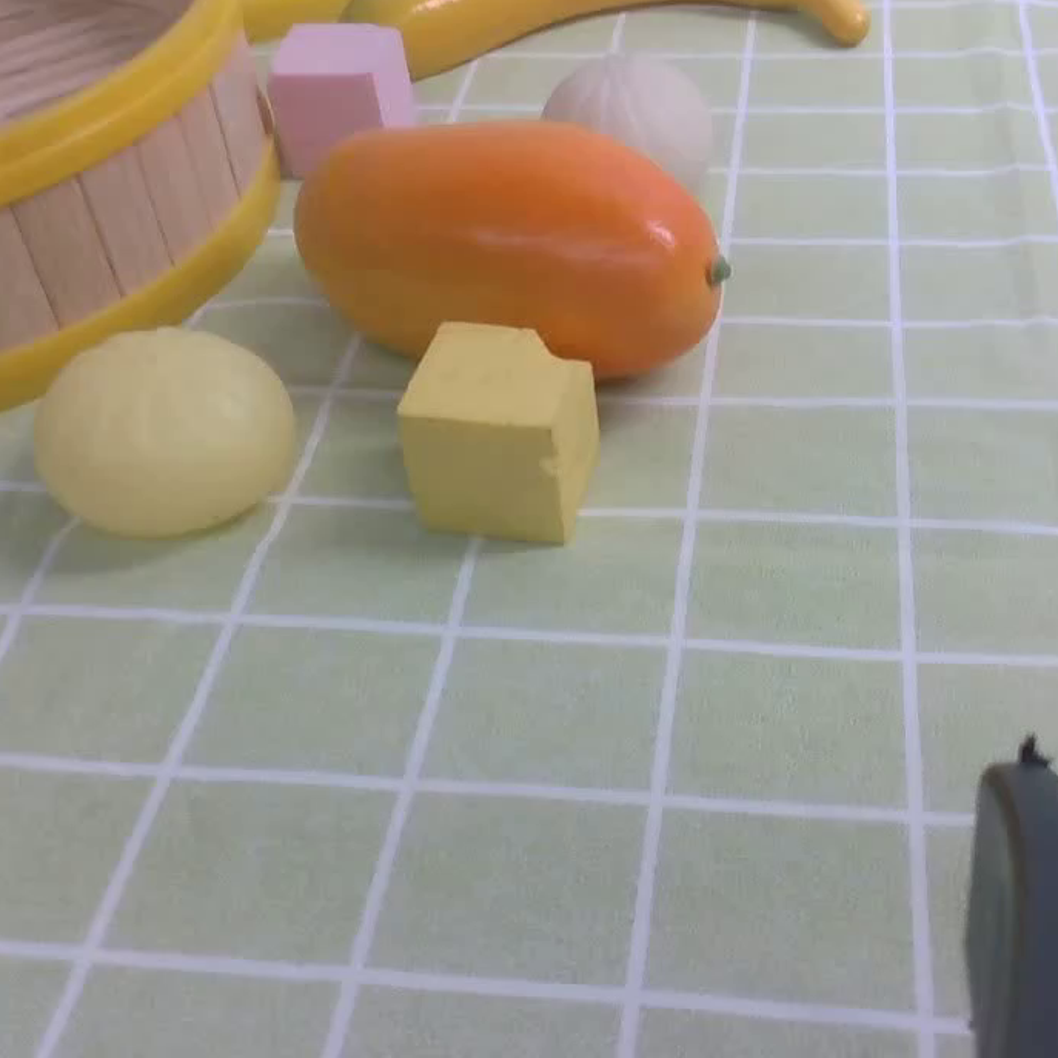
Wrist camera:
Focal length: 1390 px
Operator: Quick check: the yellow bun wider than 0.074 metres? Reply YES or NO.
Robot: NO
